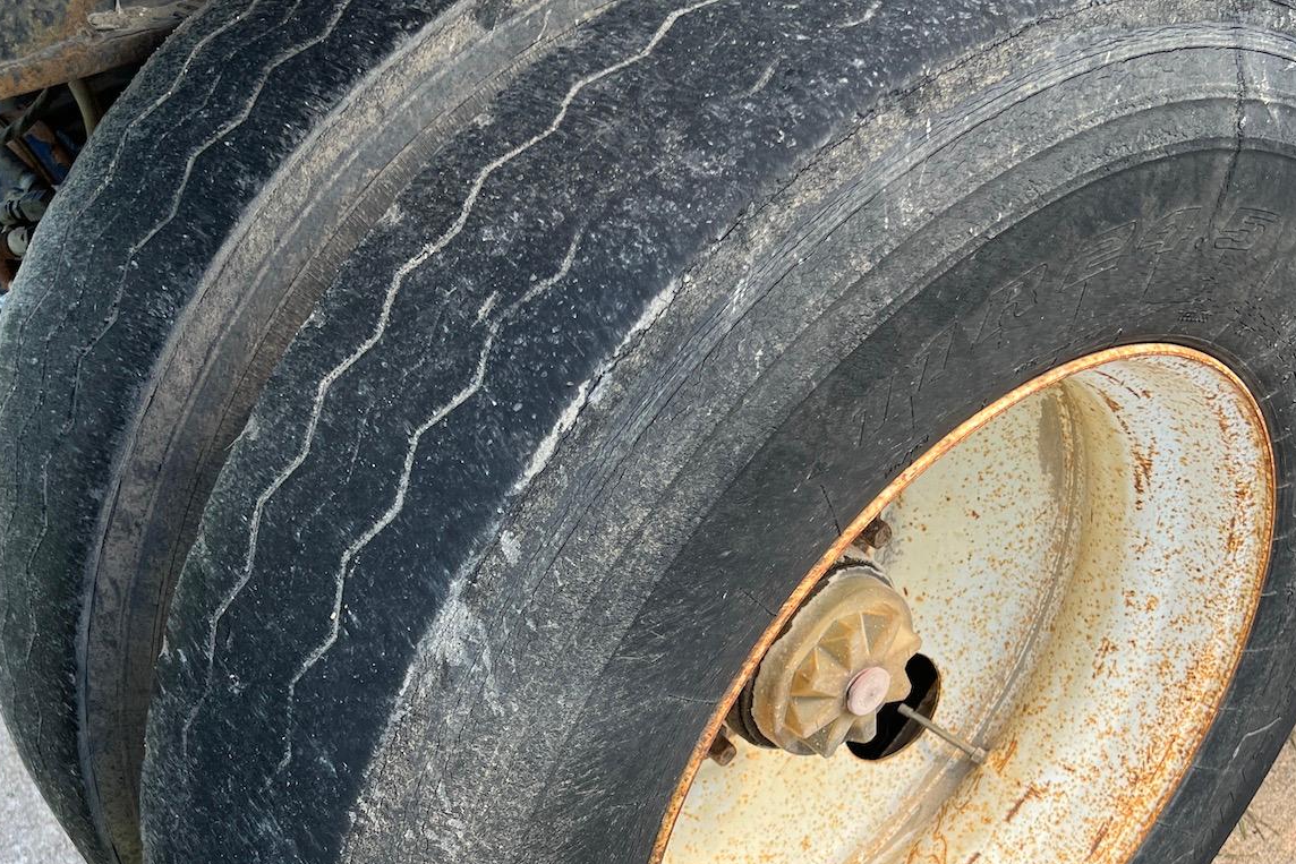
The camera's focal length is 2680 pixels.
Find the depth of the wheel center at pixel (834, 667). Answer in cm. That's 197.1 cm.
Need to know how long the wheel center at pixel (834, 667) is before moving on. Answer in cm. 14.5 cm or so.
